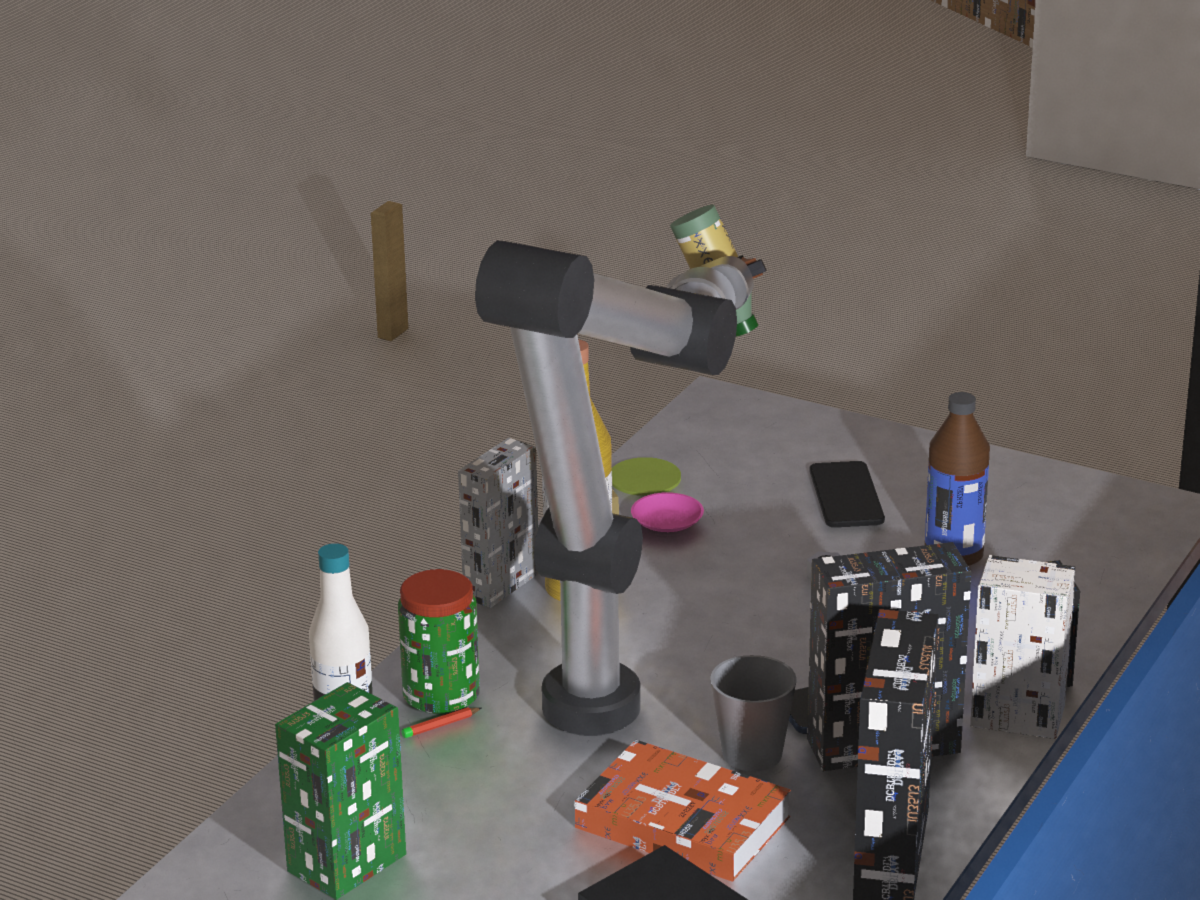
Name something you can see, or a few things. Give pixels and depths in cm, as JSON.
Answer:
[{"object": "box", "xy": [341, 789], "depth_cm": 266.0}, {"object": "book", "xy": [683, 808], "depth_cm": 277.5}]

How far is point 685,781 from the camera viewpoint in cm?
281.4

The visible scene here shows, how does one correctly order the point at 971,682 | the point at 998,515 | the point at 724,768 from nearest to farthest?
the point at 724,768, the point at 971,682, the point at 998,515

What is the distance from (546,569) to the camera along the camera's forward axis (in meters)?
2.878

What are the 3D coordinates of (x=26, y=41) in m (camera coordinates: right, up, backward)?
(-1.407, 1.002, -7.016)

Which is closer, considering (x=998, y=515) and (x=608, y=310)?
(x=608, y=310)

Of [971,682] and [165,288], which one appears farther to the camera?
[165,288]

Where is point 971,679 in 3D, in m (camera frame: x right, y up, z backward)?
(0.393, -0.243, -3.025)

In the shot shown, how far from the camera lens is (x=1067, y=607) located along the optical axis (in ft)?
9.390

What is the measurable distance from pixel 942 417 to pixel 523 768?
8.154 ft

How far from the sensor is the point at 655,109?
657.5 centimetres

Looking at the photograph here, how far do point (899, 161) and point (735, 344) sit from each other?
97.1cm

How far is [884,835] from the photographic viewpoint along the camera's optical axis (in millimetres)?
2654

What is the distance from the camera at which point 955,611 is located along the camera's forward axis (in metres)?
2.821

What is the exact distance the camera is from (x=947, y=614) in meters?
2.821

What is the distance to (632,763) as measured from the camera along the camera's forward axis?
9.324 feet

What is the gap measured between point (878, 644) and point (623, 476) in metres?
0.794

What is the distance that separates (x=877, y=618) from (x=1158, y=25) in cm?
358.6
